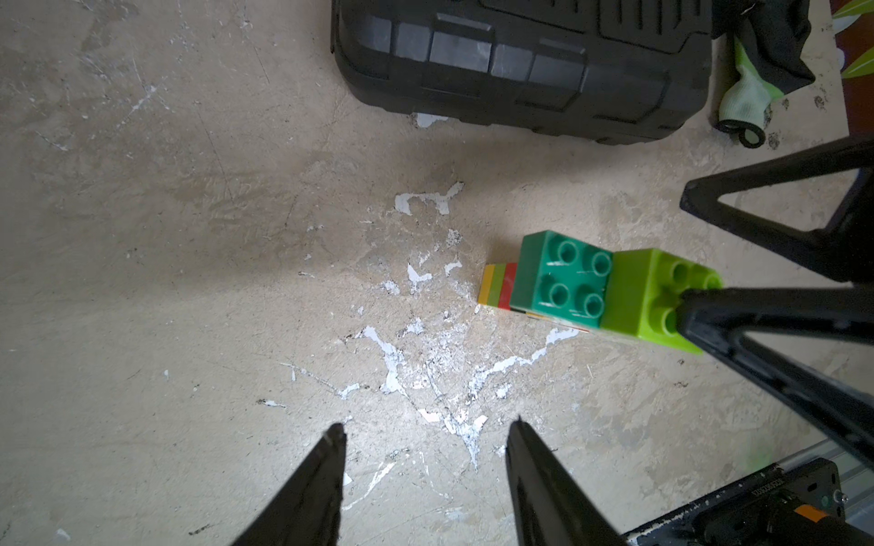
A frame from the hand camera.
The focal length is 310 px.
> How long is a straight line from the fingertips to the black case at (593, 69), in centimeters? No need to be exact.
Approximately 23 centimeters.
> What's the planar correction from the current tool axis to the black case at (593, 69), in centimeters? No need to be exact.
To line the gripper up with the black case at (593, 69) in its own frame, it should move 10 centimeters to the right and 11 centimeters up.
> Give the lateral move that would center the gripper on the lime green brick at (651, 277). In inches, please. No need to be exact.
Roughly 3 inches to the right for the lime green brick at (651, 277).
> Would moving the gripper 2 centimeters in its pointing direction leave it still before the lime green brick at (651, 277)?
yes
